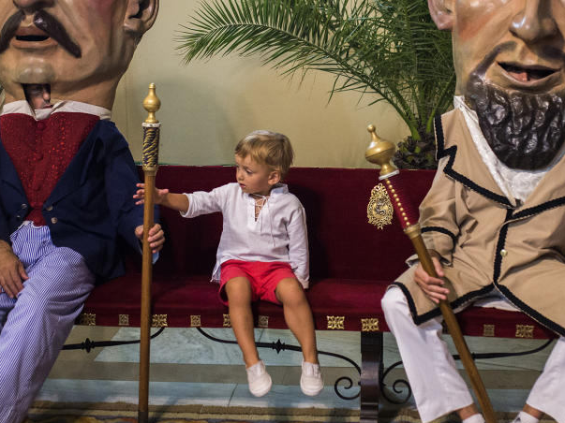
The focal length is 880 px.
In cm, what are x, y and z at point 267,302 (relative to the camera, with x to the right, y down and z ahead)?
(-6, 35, 342)

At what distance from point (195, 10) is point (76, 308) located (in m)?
3.32

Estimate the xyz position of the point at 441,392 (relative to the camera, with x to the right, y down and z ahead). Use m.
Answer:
(0.56, 0.64, 3.10)

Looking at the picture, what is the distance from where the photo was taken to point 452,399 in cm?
309

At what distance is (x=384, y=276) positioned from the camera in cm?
401

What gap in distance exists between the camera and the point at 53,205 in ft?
11.6

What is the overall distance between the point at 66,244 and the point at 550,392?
1.90 meters

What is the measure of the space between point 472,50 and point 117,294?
1.72 meters

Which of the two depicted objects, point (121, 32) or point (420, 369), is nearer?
point (420, 369)

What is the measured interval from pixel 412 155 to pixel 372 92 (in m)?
1.31

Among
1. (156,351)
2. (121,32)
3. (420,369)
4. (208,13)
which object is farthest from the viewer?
(208,13)

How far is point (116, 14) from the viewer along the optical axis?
3.75 metres

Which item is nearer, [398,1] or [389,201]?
[389,201]

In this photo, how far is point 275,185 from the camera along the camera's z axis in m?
3.61

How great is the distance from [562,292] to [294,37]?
2.64 meters

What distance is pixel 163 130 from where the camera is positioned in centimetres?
673

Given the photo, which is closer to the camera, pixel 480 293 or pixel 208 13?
pixel 480 293

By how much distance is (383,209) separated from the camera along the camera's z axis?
3.91m

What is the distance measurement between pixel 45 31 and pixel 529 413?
2.41m

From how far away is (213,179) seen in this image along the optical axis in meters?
4.08

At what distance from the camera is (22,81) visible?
3.70 metres

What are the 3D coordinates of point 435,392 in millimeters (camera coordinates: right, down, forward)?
(536, 637, 3099)

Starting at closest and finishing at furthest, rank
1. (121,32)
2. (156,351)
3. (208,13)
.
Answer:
1. (121,32)
2. (156,351)
3. (208,13)
